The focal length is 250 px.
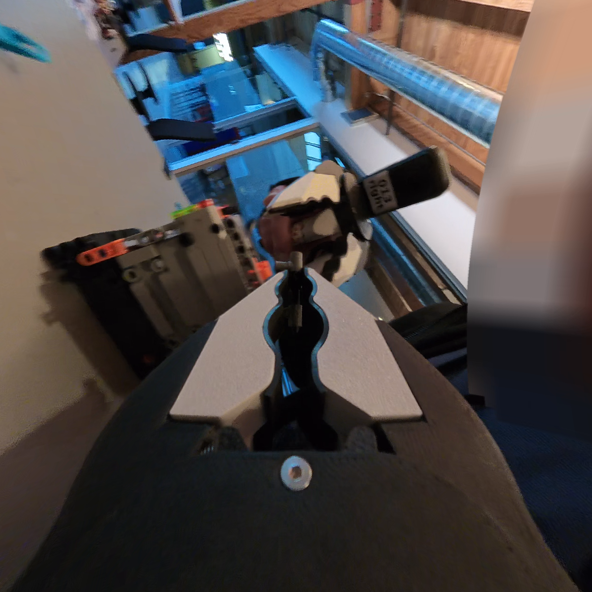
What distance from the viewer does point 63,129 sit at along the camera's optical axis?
0.636 ft

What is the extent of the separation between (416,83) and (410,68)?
0.16 meters

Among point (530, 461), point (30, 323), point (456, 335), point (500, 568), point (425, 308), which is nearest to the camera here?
point (500, 568)

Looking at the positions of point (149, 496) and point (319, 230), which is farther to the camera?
point (319, 230)

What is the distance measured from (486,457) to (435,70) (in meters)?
2.67

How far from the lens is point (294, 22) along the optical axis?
494.4 centimetres

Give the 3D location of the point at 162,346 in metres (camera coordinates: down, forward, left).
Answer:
(0.035, 0.171, 0.090)

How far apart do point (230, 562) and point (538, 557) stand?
5.1cm

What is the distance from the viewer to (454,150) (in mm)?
2771

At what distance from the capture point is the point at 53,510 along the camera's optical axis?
0.10m

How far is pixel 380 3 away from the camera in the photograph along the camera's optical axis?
293.5 cm

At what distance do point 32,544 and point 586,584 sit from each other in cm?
28.8

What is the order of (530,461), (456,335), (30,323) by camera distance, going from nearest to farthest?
1. (30,323)
2. (530,461)
3. (456,335)

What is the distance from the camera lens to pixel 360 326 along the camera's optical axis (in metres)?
0.09

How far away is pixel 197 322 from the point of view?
0.16 m

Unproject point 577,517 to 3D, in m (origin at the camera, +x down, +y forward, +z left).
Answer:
(0.153, 0.171, -0.194)

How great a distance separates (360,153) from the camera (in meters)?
3.18

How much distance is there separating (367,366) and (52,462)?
13.9 cm

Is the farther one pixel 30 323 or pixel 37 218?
pixel 37 218

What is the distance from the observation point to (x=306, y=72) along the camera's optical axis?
4.76m

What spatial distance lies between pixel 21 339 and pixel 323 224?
0.22 meters

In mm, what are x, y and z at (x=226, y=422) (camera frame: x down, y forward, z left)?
(32, 63, 17)

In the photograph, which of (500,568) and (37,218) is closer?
(500,568)
